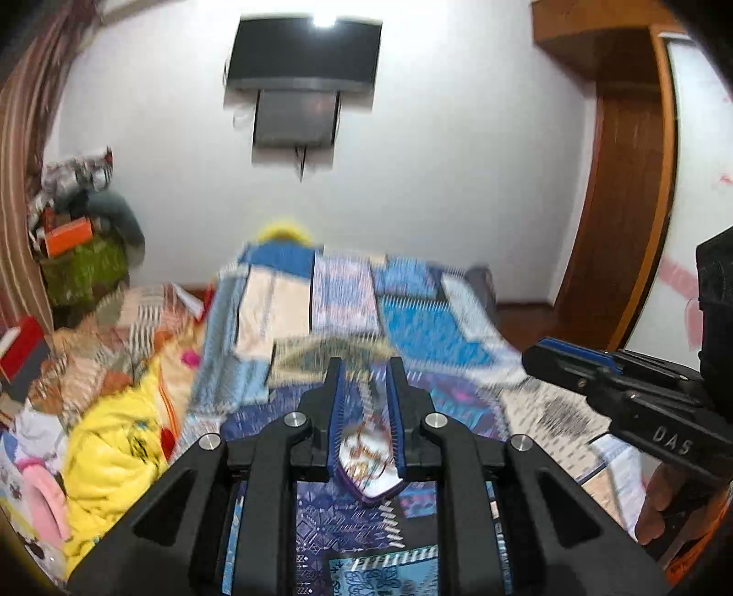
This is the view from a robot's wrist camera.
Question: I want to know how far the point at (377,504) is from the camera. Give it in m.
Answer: About 0.249 m

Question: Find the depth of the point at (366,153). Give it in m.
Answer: About 1.310 m

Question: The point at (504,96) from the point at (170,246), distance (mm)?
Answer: About 2165 mm

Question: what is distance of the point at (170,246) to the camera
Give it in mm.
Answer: About 1288 mm

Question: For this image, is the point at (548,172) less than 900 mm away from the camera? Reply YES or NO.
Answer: NO

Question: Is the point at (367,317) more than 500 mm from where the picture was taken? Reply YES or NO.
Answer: YES

